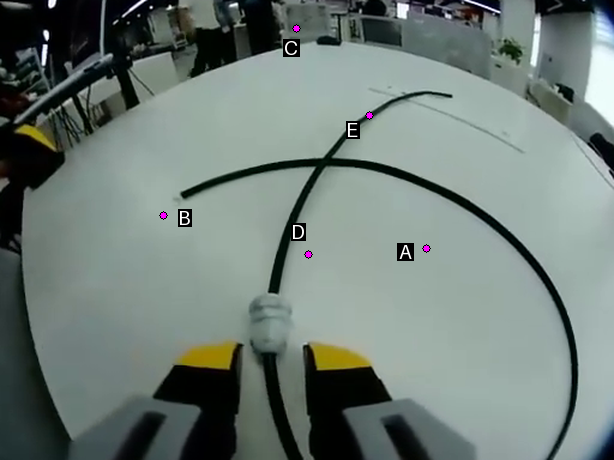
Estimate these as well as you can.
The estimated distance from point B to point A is 8.5 inches.
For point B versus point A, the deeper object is point B.
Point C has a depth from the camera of 81.8 inches.
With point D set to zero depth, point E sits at 5.4 inches.
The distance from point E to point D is 9.2 inches.
